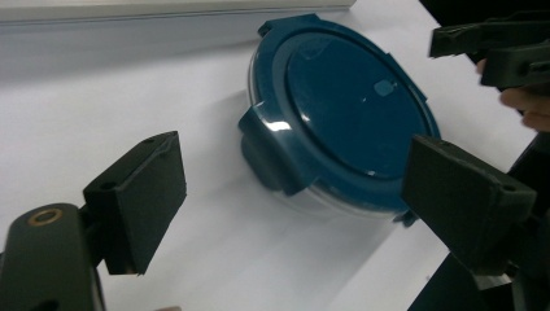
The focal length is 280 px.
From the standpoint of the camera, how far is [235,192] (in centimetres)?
19.3

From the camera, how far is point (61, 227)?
60 millimetres

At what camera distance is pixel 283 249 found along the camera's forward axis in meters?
0.189

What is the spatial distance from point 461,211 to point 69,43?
23.8cm

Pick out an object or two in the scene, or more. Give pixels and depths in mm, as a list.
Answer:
- container (344, 105): 169 mm

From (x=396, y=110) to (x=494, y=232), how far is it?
134 mm

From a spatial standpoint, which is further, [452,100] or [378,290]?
[452,100]

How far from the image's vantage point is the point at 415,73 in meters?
0.398

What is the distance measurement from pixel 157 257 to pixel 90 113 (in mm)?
98

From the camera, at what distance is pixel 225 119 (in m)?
0.217

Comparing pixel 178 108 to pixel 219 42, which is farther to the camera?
pixel 219 42

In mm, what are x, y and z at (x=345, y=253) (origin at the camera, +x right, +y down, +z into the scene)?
(54, 73, 209)

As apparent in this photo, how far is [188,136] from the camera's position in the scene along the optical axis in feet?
0.644

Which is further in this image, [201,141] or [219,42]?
[219,42]

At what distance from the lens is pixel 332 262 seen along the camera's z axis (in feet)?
0.659

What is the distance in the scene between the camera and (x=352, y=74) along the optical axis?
0.615 feet

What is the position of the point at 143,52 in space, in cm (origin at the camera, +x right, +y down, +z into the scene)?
(-9.9, -7.8, 21.2)

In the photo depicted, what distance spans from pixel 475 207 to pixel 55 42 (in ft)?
0.798
